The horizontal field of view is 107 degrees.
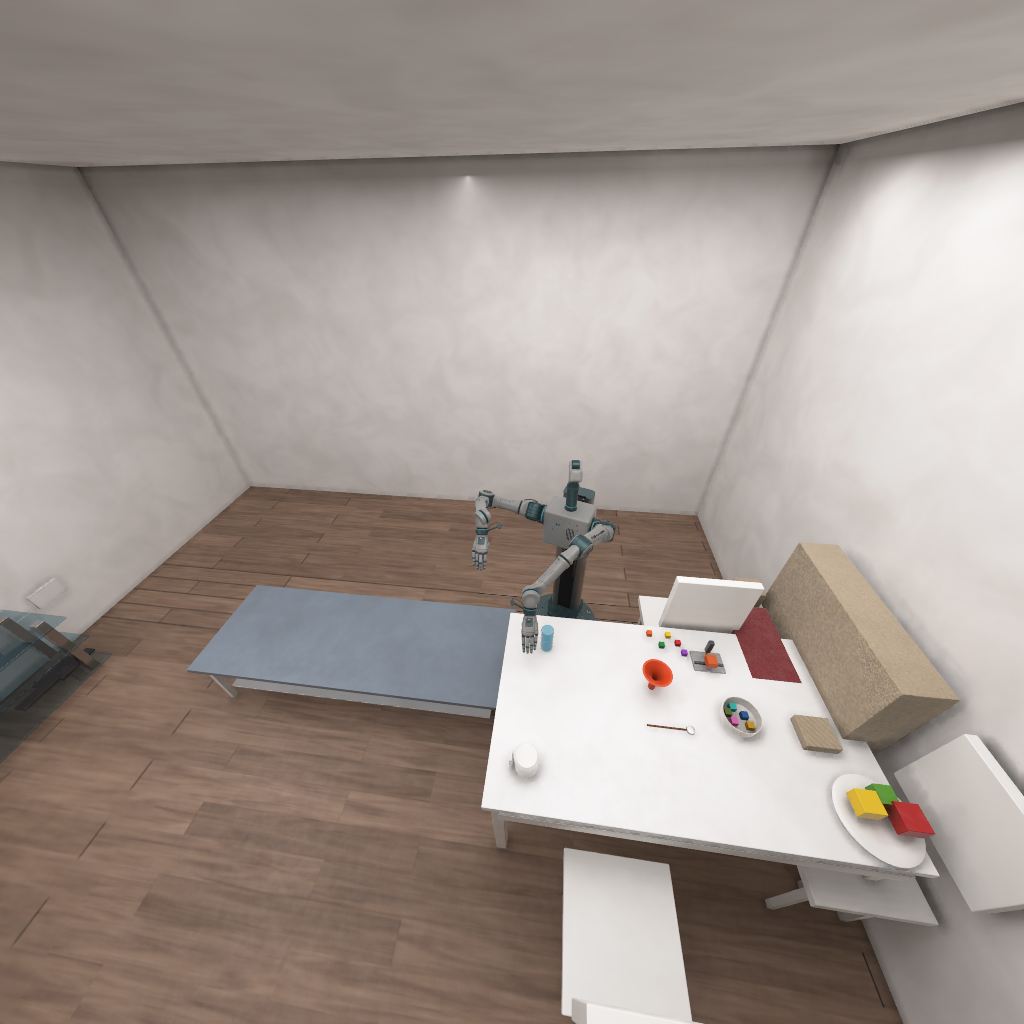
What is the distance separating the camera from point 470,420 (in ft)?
11.350

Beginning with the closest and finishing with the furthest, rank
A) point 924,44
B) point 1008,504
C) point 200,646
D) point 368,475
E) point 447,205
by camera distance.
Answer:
point 924,44 < point 1008,504 < point 447,205 < point 200,646 < point 368,475

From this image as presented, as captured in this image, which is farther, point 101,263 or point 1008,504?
point 101,263

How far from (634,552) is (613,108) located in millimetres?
2861

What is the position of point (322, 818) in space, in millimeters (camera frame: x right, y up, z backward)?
(-980, -1585, -1951)

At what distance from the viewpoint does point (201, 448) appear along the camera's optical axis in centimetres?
368.2

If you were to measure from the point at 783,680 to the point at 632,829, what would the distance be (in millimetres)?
969

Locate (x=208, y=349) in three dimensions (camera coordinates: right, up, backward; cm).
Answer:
(-268.8, 143.9, -334.0)

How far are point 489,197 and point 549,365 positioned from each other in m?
1.144

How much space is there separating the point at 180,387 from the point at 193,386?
0.433 feet

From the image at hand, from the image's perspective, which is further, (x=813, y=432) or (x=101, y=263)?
(x=101, y=263)

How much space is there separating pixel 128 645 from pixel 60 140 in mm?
2937

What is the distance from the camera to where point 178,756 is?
7.156ft

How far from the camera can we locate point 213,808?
1.989 m

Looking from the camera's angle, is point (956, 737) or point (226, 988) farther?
point (226, 988)

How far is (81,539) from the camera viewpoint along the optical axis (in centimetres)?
278.7

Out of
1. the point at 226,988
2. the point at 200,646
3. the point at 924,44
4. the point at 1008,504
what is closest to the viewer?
the point at 924,44

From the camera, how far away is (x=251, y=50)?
76.3cm

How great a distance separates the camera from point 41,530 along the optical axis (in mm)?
2564

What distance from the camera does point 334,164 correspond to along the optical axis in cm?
243.9

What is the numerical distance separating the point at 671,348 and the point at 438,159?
6.560 feet

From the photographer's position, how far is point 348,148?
2.006 meters

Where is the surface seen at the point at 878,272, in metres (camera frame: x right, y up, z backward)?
(1.746, 1.141, -1.797)
